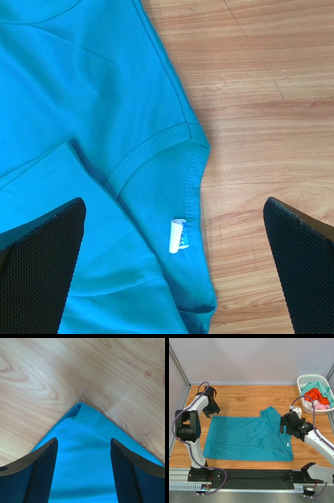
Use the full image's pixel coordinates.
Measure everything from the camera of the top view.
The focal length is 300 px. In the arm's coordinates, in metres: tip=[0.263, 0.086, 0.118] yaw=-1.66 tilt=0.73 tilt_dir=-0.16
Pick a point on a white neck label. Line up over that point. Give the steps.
White neck label: pixel (178, 235)
Spot straight below the gripper: (170, 168)
Offset right in the picture ~ 0.005 m
Offset up in the picture ~ -0.059 m
Picture right, in the arm's axes = (cos(yaw), sin(yaw)) = (cos(-1.66), sin(-1.66)) = (-0.089, -0.996)
Picture up, in the arm's axes = (-sin(yaw), cos(yaw)) = (0.996, -0.089)
Move = offset right * picture right + offset up * picture up = 0.005 * (-0.089, -0.996) + (-0.059) * (0.996, -0.089) = (-0.059, 0.000) m
New position = tip + move = (0.263, 0.086) + (-0.059, 0.000) = (0.204, 0.086) m
Length of the move = sqrt((-0.059)**2 + 0.000**2) = 0.059 m
Already lined up (within 0.02 m)? 0.059 >= 0.02, so no
